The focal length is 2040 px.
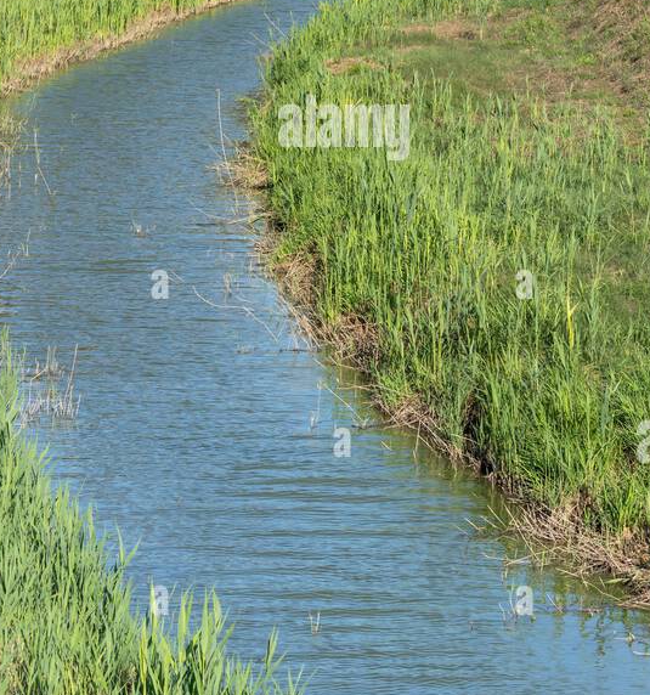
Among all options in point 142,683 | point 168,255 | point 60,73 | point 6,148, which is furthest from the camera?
point 60,73

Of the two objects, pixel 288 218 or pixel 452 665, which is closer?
pixel 452 665

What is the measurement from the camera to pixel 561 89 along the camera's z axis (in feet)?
95.4

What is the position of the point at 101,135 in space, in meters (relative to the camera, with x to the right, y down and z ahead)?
(-3.16, -2.99, 28.63)

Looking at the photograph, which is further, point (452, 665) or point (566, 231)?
point (566, 231)

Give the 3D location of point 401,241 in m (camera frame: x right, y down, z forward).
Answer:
(0.74, -1.03, 19.77)

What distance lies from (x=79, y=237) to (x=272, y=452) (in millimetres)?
7377

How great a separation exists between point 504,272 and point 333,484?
3706 millimetres

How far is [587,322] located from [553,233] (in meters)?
2.20

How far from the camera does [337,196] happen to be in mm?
22064

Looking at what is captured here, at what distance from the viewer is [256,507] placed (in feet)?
50.3

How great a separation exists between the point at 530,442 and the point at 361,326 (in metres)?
4.38

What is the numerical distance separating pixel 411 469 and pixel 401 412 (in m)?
1.04

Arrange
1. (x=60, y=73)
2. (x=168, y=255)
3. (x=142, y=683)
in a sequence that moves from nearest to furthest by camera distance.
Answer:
(x=142, y=683)
(x=168, y=255)
(x=60, y=73)

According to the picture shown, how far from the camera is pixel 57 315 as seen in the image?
2027 cm

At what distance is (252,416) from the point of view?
1759cm

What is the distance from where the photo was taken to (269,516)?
1513 cm

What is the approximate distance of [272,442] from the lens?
16902 mm

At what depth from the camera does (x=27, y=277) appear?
2155 centimetres

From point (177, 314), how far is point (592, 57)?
12.6m

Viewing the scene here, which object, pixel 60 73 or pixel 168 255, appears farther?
pixel 60 73

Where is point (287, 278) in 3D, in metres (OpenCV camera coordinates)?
(-0.40, -0.74, 21.83)

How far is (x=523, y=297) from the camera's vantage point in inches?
696
